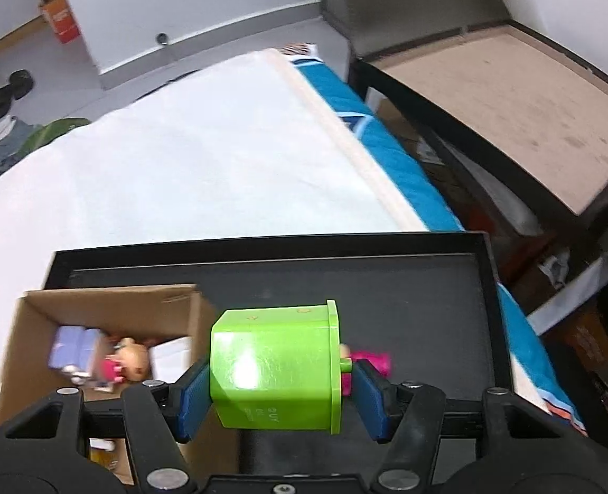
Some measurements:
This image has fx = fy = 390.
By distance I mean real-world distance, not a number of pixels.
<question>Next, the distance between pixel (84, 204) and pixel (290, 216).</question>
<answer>I'd say 24.7 centimetres.</answer>
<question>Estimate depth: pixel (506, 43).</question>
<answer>The camera is 59.9 centimetres from pixel (506, 43).</answer>
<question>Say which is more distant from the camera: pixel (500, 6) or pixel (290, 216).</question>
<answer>Pixel (500, 6), it's more distant.</answer>
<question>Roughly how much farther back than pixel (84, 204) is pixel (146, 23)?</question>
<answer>Something like 78.0 centimetres.</answer>
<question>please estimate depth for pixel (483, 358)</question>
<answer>The depth is 29.3 centimetres.</answer>
